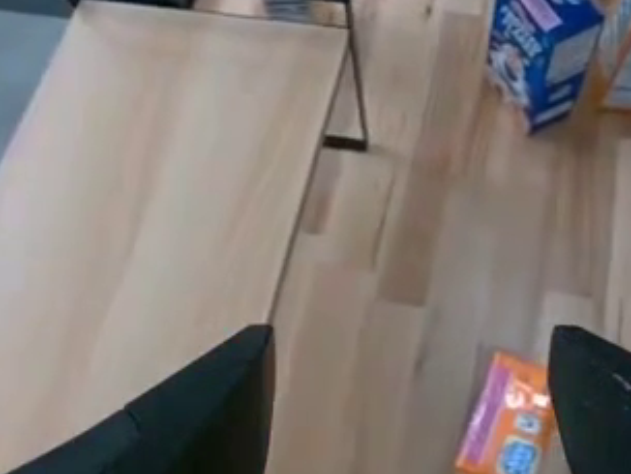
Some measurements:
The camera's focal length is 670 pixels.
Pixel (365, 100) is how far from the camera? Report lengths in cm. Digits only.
59.3
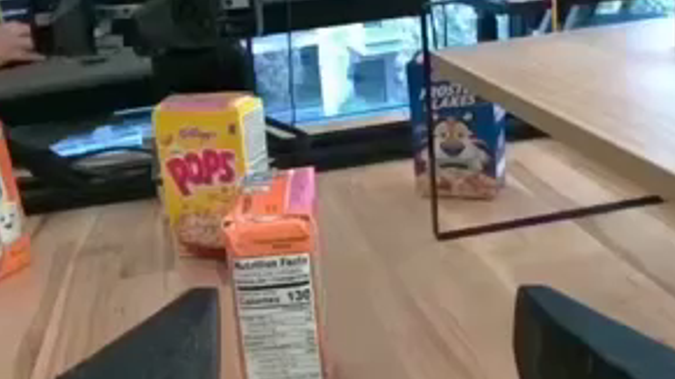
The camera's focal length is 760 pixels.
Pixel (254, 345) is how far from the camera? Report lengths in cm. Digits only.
35.6
